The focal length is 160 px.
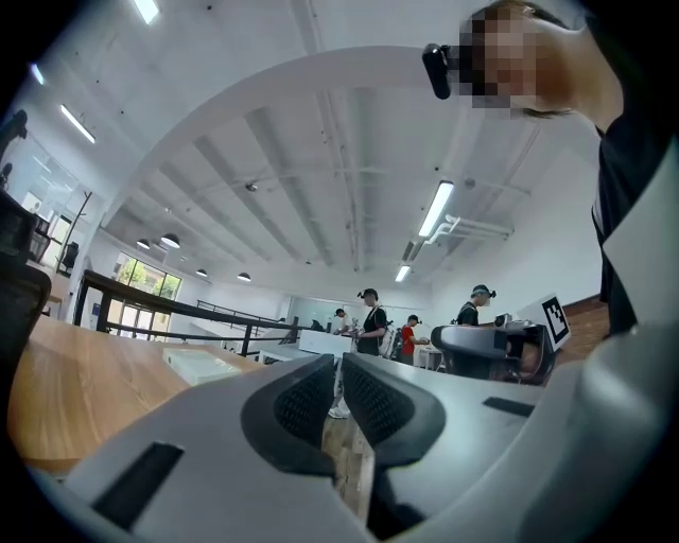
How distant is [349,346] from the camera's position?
186.2cm

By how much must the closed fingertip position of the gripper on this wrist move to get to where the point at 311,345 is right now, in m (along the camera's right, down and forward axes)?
(-0.350, 0.833, 1.813)

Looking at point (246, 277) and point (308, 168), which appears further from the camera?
point (246, 277)

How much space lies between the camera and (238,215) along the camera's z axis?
4.510 metres

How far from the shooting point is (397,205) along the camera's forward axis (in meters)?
3.072

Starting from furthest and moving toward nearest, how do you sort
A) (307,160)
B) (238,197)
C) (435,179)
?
(238,197)
(307,160)
(435,179)

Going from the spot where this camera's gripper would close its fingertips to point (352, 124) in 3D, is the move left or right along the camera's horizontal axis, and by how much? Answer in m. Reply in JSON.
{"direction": "right", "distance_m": 0.187}

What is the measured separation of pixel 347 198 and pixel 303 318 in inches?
210.88

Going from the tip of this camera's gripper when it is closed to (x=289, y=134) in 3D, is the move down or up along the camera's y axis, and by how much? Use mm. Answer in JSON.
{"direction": "up", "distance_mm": 2339}

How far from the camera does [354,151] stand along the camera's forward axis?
208.4 cm

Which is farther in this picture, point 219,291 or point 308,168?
point 219,291

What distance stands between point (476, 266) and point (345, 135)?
3.973 meters

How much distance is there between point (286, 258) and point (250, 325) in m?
5.762

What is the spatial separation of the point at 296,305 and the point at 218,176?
5.509 meters

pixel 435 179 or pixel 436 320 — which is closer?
pixel 435 179

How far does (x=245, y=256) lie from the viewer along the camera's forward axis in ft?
23.566

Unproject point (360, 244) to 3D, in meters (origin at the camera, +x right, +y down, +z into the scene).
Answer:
(0.619, -0.874, 4.578)

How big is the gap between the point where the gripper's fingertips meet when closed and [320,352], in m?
2.009

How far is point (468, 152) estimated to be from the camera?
5.098ft

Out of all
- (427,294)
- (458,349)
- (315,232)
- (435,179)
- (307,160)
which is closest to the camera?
(458,349)

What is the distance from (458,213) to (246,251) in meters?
7.734

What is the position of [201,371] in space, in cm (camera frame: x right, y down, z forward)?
(-58.1, 41.0, 49.8)

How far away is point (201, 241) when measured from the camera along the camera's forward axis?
19.496 feet

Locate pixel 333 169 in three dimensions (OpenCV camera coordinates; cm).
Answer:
(-8.0, -170.8, 233.8)

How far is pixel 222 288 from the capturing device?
6.796m

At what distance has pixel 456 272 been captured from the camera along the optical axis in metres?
4.162

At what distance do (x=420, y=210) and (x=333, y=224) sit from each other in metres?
2.291
